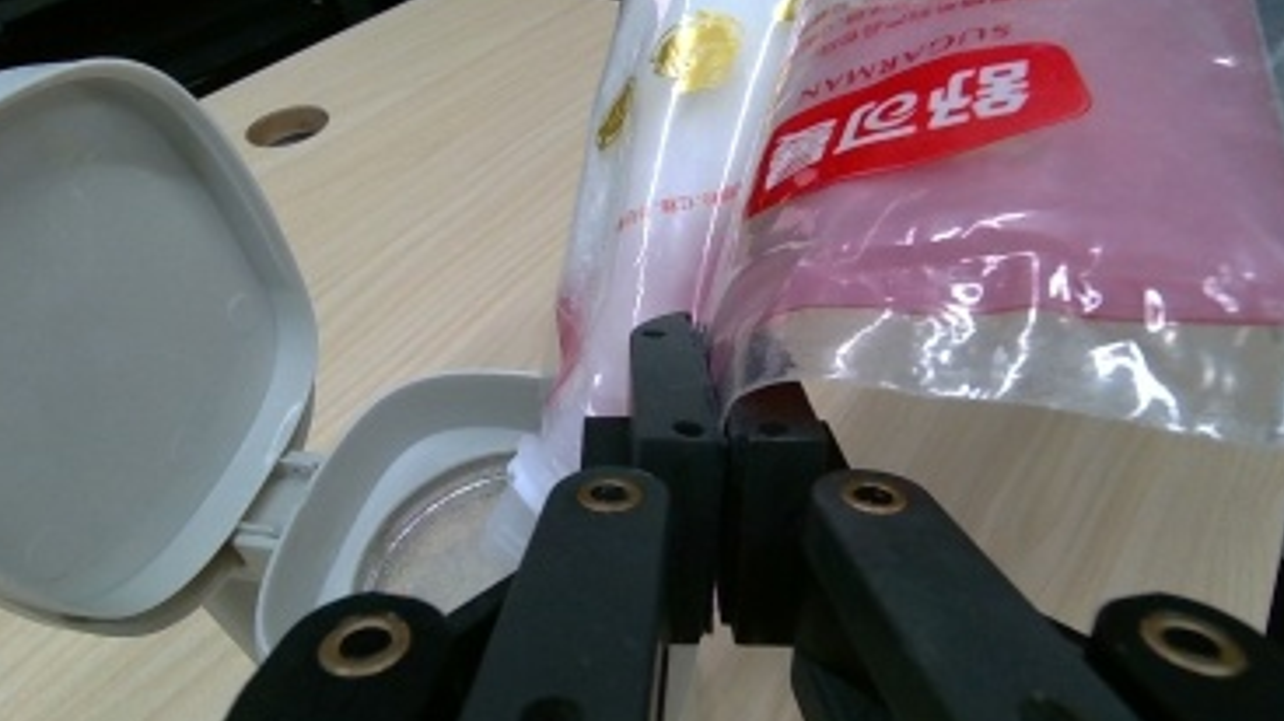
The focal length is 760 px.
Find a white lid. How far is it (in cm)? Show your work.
Position in the image: (113, 330)
Opposite edges: (110, 61), (110, 617)
Size in the image = 617 - 61 = 556 px
Physical size ≈ 8.4 cm
Distance from the camera = focal length * physical size / size in the image = 760 * 8.4 / 556 = 11.5 cm
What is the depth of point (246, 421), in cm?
14.9
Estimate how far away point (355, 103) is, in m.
0.471
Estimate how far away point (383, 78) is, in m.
0.491
